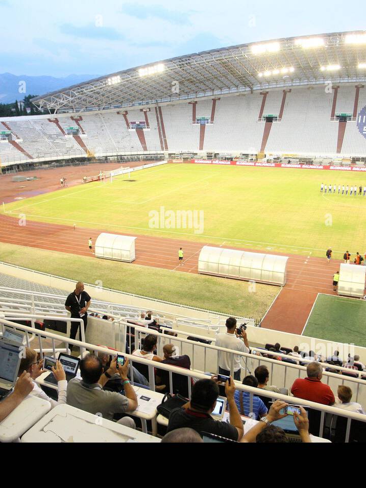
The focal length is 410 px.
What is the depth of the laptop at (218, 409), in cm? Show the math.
Endpoints: (225, 397), (216, 419)
Physical span ≈ 26.3 cm
Span in pixels = √((225 - 216)² + (419 - 397)²) = 24 px
Distance = focal length · physical span / span in pixels = 410 · 26.3 / 24 = 449.3 cm
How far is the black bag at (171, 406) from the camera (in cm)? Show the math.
Endpoints: (158, 414), (180, 395)
Physical span ≈ 30.7 cm
Span in pixels = √((180 - 158)² + (414 - 395)²) = 29 px
Distance = focal length · physical span / span in pixels = 410 · 30.7 / 29 = 434.0 cm
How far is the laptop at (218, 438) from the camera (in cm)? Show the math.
Endpoints: (202, 438), (237, 441)
Physical span ≈ 27.9 cm
Span in pixels = √((237 - 202)² + (441 - 438)²) = 35 px
Distance = focal length · physical span / span in pixels = 410 · 27.9 / 35 = 326.8 cm
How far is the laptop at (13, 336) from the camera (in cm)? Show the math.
Endpoints: (3, 331), (23, 340)
Physical span ≈ 30.9 cm
Span in pixels = √((23 - 3)² + (340 - 331)²) = 22 px
Distance = focal length · physical span / span in pixels = 410 · 30.9 / 22 = 575.9 cm
